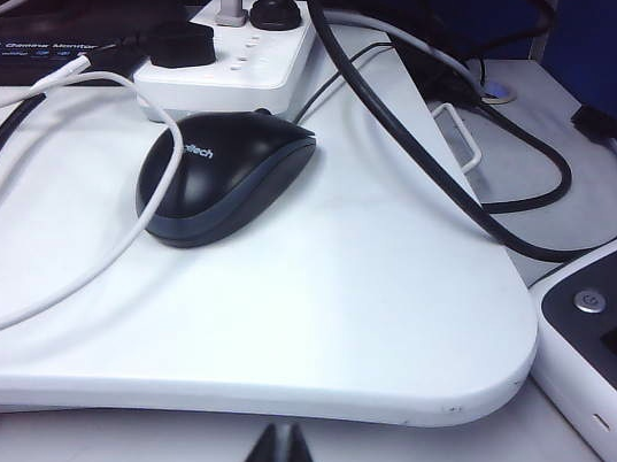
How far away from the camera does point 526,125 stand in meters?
0.477

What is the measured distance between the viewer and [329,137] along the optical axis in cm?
33.4

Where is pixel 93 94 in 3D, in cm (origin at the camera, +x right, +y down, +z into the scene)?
(-14.9, -9.5, 37.2)

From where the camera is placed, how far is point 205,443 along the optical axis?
0.209 m

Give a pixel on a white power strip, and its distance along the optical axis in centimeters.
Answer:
[226,62], 34.3 centimeters

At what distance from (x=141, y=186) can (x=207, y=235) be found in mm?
37

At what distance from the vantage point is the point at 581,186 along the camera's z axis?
39.7 centimetres

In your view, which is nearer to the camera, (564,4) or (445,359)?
(445,359)

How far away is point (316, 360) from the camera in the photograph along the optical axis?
0.640 feet

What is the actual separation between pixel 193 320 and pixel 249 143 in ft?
0.288

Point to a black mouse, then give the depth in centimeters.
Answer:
(221,174), 23.7 centimeters

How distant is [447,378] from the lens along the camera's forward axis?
0.619 ft

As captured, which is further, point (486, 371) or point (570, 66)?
point (570, 66)

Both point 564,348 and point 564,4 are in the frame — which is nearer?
point 564,348

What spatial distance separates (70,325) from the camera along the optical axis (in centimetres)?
20.8

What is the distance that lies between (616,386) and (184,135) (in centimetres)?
21.5

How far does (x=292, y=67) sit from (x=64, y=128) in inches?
5.82

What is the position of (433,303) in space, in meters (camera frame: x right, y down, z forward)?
(0.053, 0.031, 0.219)

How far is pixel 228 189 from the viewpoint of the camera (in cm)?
23.6
